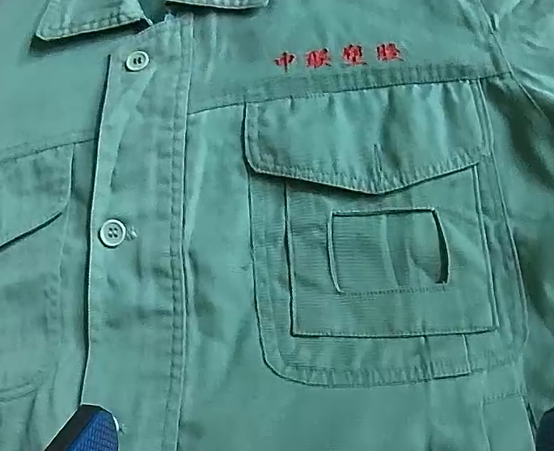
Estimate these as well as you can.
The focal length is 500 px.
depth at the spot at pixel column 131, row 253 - 0.275 meters
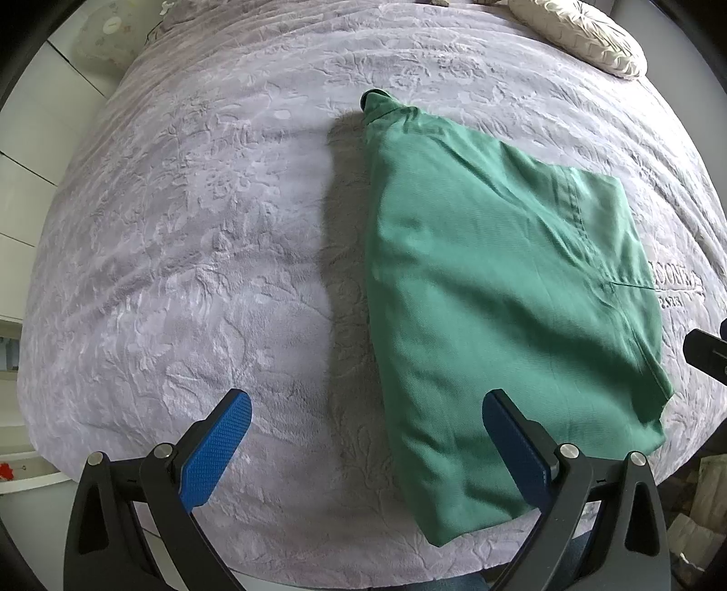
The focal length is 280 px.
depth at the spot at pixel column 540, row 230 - 0.178 meters
